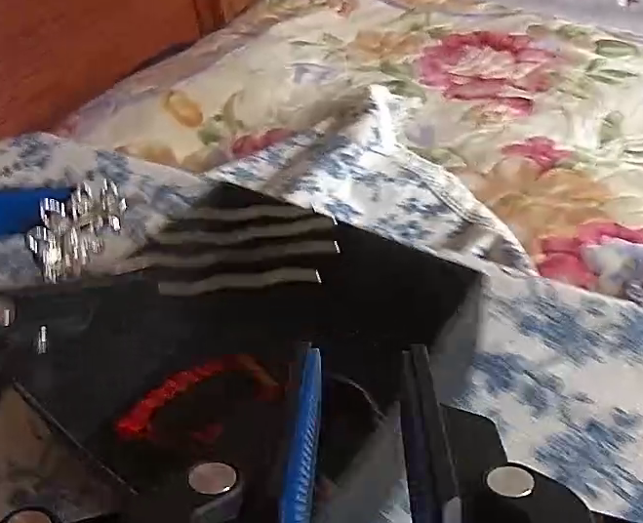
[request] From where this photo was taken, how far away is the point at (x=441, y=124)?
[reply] approx. 35.5 in
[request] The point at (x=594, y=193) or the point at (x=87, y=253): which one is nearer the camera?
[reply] the point at (x=87, y=253)
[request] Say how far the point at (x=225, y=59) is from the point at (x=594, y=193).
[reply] approx. 26.8 in
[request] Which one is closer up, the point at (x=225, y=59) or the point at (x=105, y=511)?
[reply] the point at (x=105, y=511)
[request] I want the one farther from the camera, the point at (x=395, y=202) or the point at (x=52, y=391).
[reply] the point at (x=395, y=202)
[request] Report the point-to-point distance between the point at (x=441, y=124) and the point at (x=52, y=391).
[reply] approx. 31.1 in
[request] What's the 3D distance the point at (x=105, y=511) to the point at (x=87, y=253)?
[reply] approx. 4.1 in
